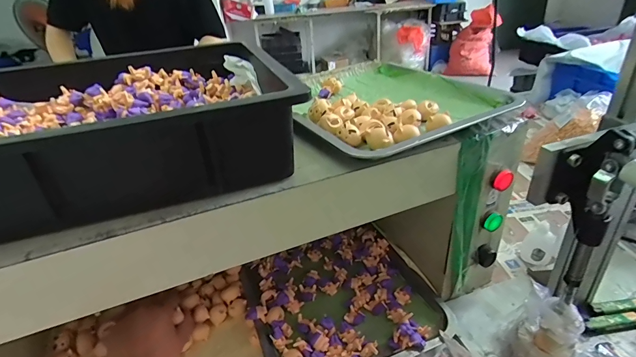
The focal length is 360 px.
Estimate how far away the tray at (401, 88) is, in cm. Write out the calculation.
Opposite edges: (292, 107), (520, 107)
Physical size ≈ 32.4 cm
Size in the image = 520 - 292 = 228 px
Distance = focal length * physical size / size in the image = 360 * 32.4 / 228 = 51.2 cm
